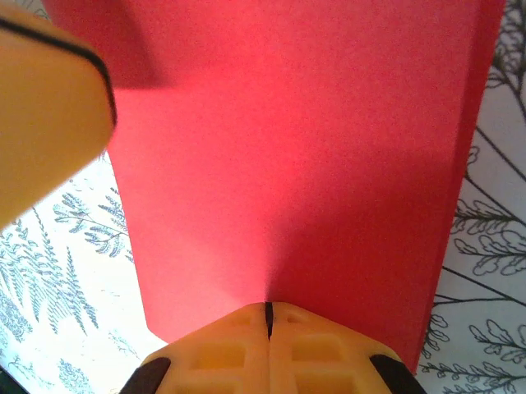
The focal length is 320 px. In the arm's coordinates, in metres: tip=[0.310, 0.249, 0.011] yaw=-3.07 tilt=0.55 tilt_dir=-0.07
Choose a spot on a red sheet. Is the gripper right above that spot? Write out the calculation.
Red sheet: at (289, 148)
Where the gripper would land: (271, 316)
Error right in the picture ≈ 0.007 m
Error up in the picture ≈ 0.051 m
Picture right, in the arm's axes = (cos(yaw), sin(yaw)) = (cos(-3.07), sin(-3.07)) = (-0.997, -0.072)
Picture up, in the arm's axes = (-sin(yaw), cos(yaw)) = (0.072, -0.997)
Move = error right · picture right + error up · picture up = 0.007 · (-0.997, -0.072) + 0.051 · (0.072, -0.997) = (-0.003, -0.051) m
New position = tip + move = (0.310, 0.249) + (-0.003, -0.051) = (0.307, 0.198) m
Distance to move = √((-0.003)² + (-0.051)²) = 0.051 m
Lined up (within 0.02 m)? 0.051 ≥ 0.02, so no
